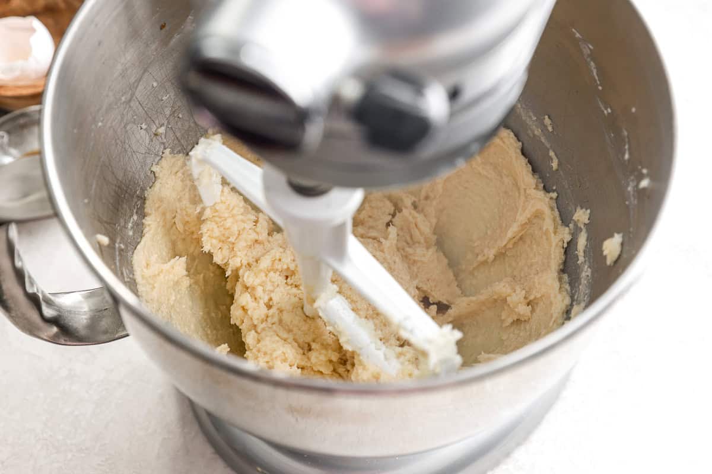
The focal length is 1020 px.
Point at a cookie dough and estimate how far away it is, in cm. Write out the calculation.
Position in the image: (410, 232)
Edges: (136, 275), (560, 257)
Span in the image = sqrt((560 - 136)^2 + (275 - 257)^2) = 424 px
Real span: about 16.5 cm
Depth = focal length * real span / span in the image = 1020 * 16.5 / 424 = 39.7 cm
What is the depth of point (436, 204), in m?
0.429
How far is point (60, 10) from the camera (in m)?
0.480
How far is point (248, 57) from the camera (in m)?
0.244
